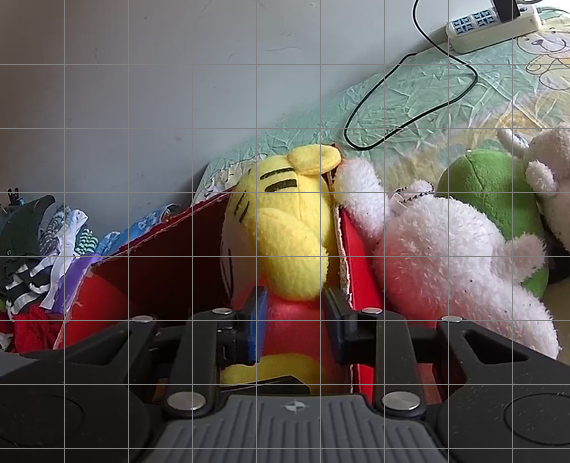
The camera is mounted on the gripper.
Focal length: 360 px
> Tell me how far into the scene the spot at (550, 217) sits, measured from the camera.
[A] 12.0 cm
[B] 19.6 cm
B
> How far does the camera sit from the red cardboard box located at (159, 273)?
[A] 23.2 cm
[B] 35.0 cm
B
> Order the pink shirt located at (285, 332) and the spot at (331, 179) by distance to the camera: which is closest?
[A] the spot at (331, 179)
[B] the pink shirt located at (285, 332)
B
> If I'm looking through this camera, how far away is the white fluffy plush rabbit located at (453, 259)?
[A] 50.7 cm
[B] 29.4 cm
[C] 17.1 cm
C
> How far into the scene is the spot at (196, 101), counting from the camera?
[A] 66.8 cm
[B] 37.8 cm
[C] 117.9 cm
A
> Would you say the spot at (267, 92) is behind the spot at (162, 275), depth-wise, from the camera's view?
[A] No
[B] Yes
B
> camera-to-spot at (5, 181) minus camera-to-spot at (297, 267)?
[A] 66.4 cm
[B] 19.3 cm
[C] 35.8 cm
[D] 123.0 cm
A
